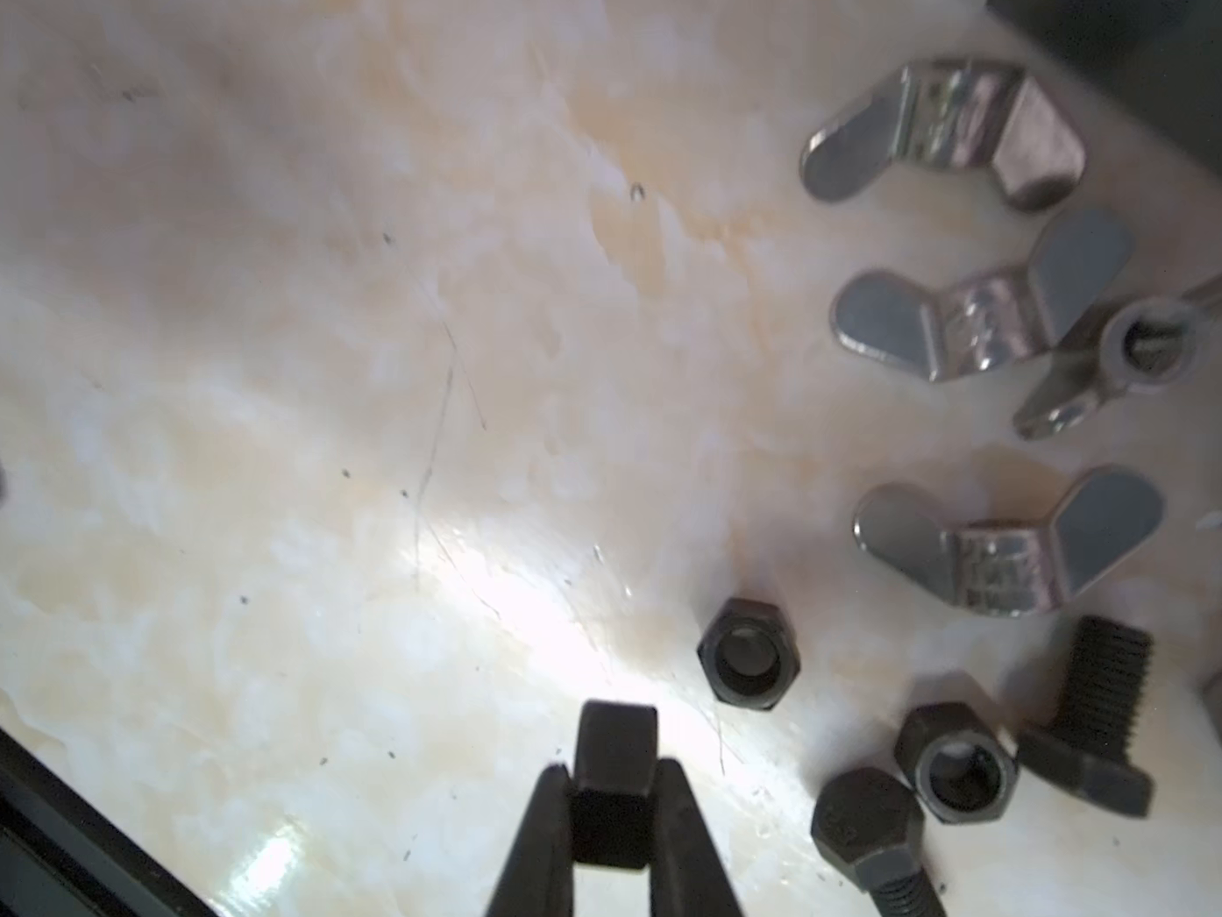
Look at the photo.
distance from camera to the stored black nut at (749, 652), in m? That's 0.137 meters.
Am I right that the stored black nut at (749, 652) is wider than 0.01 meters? yes
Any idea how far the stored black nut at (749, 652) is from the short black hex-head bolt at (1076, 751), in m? I'd say 0.064 meters.
